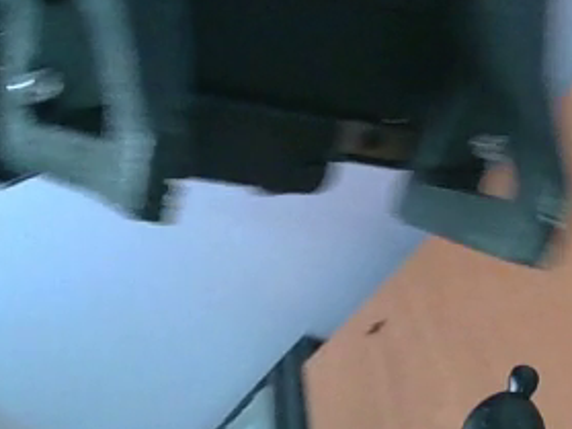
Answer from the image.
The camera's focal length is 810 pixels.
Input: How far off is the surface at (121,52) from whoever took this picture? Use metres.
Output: 0.120 metres
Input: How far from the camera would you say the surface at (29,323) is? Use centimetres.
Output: 81.4 centimetres
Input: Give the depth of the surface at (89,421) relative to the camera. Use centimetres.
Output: 87.3 centimetres
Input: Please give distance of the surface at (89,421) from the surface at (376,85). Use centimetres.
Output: 76.0 centimetres
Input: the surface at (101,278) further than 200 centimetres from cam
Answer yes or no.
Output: No
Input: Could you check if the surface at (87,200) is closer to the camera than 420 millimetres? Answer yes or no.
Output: No
